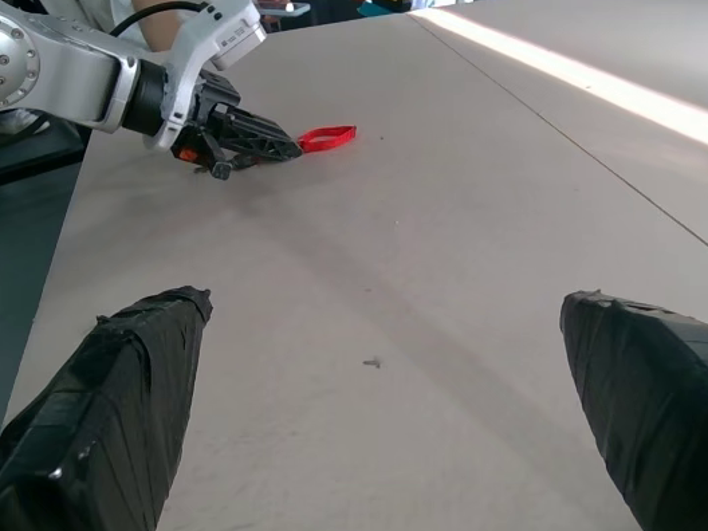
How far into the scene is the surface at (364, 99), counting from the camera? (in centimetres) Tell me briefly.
The estimated depth of the surface at (364, 99) from the camera is 50.1 cm.
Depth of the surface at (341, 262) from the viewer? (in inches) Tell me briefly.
Relative to the camera, the surface at (341, 262) sits at a depth of 12.5 in.
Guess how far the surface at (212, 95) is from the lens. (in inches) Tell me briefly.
The surface at (212, 95) lies at roughly 14.1 in from the camera.
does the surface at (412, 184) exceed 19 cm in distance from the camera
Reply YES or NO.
YES
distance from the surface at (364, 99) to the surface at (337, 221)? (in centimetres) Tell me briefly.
The real-world distance between the surface at (364, 99) and the surface at (337, 221) is approximately 19.9 cm.
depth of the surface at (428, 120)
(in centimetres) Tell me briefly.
The camera sees the surface at (428, 120) at a depth of 46.2 cm.
